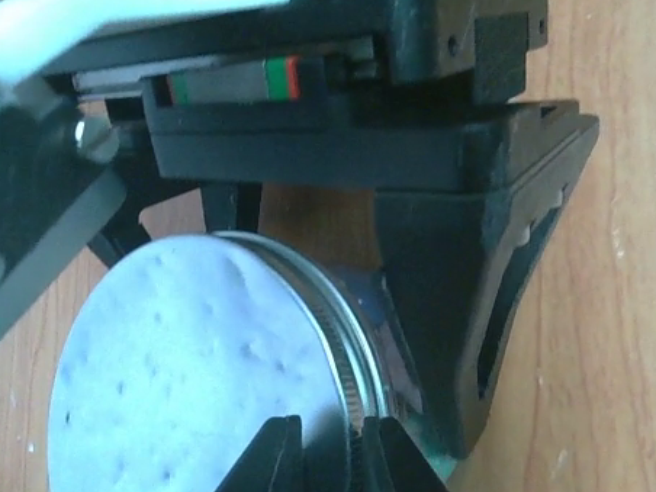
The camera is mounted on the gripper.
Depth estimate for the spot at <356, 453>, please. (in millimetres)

About 93 millimetres.

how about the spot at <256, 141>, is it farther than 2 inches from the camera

Yes.

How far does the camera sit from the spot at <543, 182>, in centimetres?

About 9.3 centimetres.

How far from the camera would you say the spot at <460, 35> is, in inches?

About 3.3 inches.

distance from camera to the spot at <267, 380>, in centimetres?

About 10.4 centimetres.

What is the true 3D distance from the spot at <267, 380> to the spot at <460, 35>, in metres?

About 0.067 metres.

